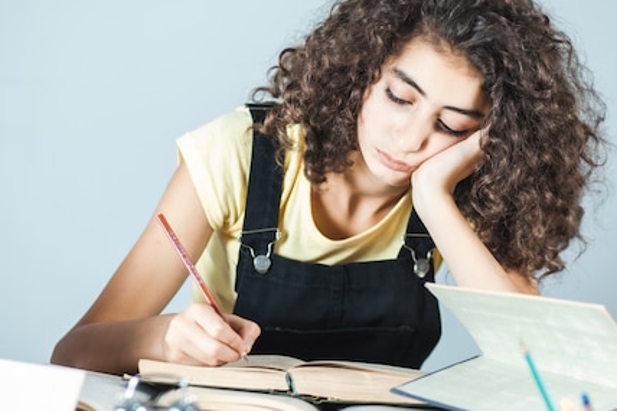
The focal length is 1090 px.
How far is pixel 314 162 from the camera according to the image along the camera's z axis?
80.2 inches

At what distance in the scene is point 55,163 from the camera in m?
2.87

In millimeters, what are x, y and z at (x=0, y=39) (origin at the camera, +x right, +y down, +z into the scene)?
(-791, -426, 2827)

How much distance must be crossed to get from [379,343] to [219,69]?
109 centimetres

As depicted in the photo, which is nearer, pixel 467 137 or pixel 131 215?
pixel 467 137

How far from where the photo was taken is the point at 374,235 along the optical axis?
2141 millimetres

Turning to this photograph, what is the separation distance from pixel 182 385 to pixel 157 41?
197cm

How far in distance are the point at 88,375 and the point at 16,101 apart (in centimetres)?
163

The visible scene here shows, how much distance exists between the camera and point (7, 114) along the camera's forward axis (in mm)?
2841

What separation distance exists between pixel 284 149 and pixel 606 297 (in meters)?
1.30

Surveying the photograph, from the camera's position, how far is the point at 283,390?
4.23ft

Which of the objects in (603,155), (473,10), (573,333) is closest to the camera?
(573,333)

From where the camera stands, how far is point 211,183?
1952mm

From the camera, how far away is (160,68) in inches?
114

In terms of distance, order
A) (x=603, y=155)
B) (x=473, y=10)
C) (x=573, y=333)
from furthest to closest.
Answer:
(x=603, y=155) > (x=473, y=10) > (x=573, y=333)

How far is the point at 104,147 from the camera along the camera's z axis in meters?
2.90

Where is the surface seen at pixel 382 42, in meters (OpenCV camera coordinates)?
(0.13, -0.29, 1.93)

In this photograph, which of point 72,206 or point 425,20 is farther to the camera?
point 72,206

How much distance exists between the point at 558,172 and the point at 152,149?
4.07ft

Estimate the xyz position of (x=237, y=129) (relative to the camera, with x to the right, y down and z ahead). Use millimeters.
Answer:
(-132, -141, 2020)

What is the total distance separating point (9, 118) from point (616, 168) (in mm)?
1600

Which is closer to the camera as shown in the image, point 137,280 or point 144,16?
point 137,280

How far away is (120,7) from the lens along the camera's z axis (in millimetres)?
2869
